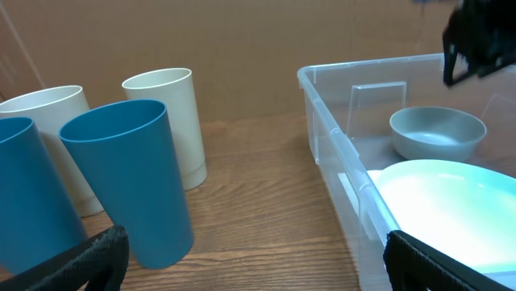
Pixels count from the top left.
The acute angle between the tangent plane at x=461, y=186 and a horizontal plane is 19 degrees.
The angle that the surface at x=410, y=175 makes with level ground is 37 degrees.
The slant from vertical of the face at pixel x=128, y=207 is 4 degrees.
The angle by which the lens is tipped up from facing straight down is 61 degrees.
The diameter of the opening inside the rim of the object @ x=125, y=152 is 86 millimeters.
